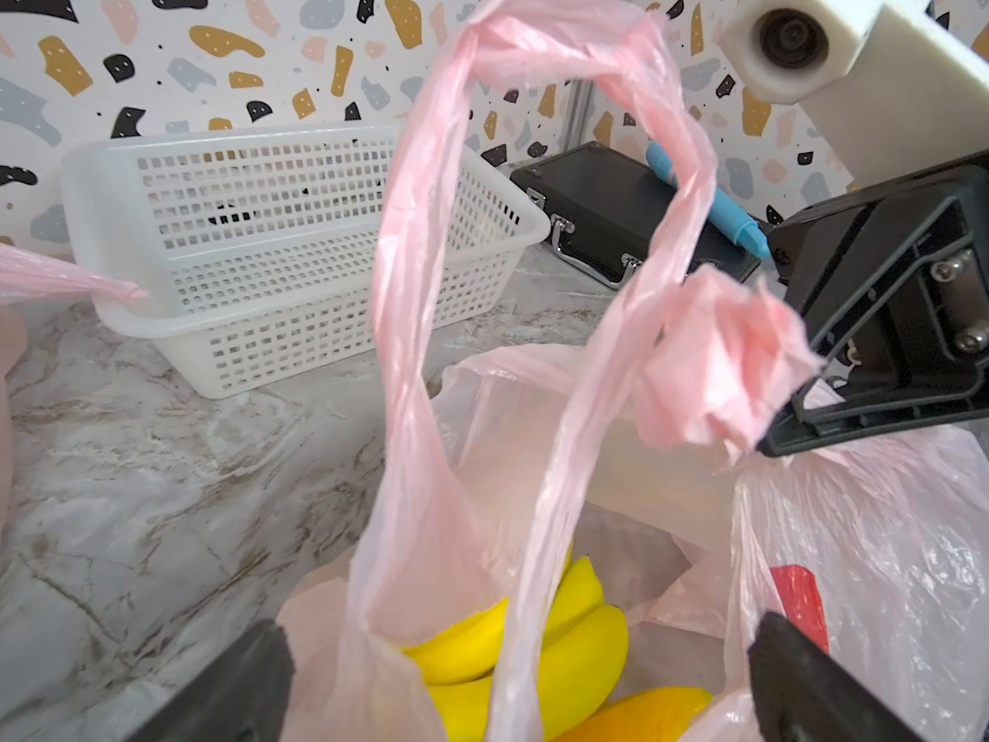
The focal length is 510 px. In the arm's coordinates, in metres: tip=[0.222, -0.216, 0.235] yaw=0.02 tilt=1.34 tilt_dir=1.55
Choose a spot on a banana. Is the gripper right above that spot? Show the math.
Banana: pixel (581, 664)
Where the gripper would land: below the image
Offset right in the image ~ 0.055 m
Offset up in the image ~ 0.053 m
Image right, in the arm's axes = (cos(yaw), sin(yaw)) = (cos(0.02), sin(0.02)) = (1.000, 0.020)
Image up, in the arm's axes = (-sin(yaw), cos(yaw)) = (-0.020, 1.000)
Move = offset right * image right + offset up * image up = 0.055 * (1.000, 0.020) + 0.053 * (-0.020, 1.000) = (0.054, 0.054) m
Target = tip + move = (0.222, -0.216) + (0.054, 0.054) = (0.276, -0.162) m
Length of the move = sqrt(0.054**2 + 0.054**2) = 0.076 m
Lined up (within 0.02 m)? 0.076 >= 0.02, so no
